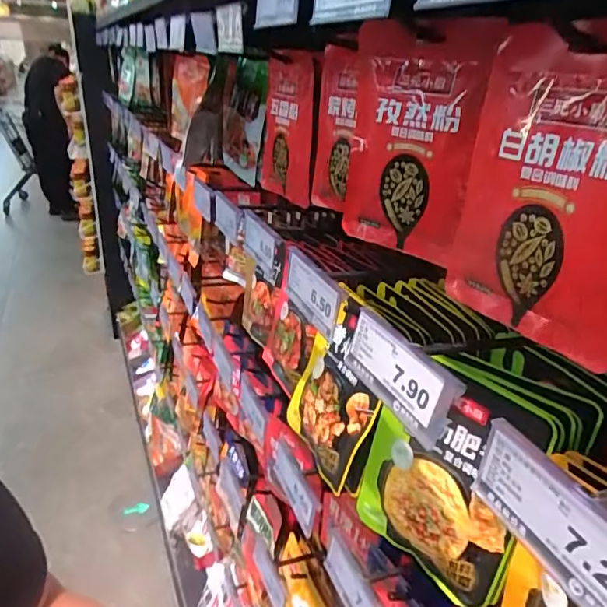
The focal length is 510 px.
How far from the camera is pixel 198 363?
1.243 meters

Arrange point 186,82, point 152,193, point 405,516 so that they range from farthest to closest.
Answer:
point 152,193 > point 186,82 > point 405,516

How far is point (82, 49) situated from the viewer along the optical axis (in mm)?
2435

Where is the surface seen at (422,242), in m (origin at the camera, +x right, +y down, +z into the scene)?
(0.094, -0.048, 0.399)

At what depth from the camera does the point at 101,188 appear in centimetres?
258.8

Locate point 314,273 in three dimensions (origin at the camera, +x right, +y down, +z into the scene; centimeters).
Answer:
(0.9, -2.5, 43.0)

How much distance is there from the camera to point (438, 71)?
0.352 metres

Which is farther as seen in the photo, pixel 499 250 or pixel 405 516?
pixel 405 516

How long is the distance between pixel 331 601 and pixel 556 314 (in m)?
0.596

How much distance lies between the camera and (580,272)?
27.1cm

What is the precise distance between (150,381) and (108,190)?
3.315 feet

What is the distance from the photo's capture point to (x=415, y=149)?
1.225 ft

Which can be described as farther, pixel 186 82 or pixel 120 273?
pixel 120 273

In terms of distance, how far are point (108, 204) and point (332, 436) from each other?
2.408 meters

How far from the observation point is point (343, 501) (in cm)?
60.9

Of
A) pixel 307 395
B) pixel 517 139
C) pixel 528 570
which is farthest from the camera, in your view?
pixel 307 395

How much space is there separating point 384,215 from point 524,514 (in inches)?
9.85

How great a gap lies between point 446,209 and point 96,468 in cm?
216.1

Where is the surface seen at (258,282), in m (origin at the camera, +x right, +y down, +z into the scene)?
(-0.065, -0.031, 0.736)

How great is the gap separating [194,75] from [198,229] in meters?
0.334

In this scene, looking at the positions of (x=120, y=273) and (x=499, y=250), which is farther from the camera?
(x=120, y=273)

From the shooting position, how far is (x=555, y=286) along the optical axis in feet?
0.919

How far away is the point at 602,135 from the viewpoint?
0.249 m
